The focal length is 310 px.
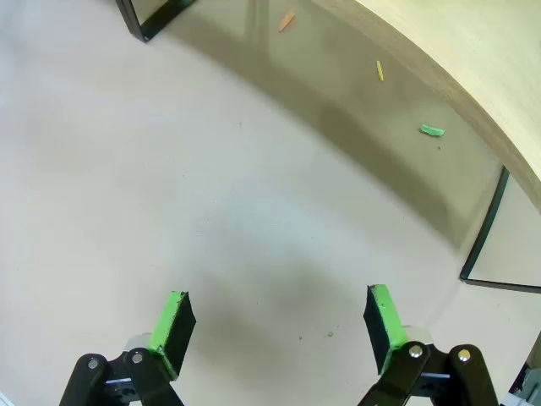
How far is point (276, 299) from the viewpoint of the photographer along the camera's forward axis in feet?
0.74

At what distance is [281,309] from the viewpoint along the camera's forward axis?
0.23 metres

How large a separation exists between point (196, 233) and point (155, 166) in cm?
6.2

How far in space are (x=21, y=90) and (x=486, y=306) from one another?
518 mm

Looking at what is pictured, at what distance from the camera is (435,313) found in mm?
237

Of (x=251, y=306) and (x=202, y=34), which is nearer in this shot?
(x=251, y=306)

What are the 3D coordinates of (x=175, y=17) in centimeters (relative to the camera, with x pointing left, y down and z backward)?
(9.5, -18.3, -24.4)

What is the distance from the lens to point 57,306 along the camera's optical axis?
0.20 metres

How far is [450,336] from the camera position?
0.24m

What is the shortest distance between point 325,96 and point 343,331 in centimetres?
19.7

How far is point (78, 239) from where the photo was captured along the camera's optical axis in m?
0.21

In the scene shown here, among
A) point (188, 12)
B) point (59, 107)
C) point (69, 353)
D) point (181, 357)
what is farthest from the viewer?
point (188, 12)

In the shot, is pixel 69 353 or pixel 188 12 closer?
pixel 69 353

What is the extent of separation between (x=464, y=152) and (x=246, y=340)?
0.27 metres

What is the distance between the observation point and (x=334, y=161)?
24.4cm

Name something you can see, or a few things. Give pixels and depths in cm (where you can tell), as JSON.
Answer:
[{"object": "green scrap", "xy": [432, 129], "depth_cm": 25.8}, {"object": "board", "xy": [473, 68]}]

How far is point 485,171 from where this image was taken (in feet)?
0.86

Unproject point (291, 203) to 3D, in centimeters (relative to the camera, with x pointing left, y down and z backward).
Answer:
(-1.3, -0.4, -23.6)
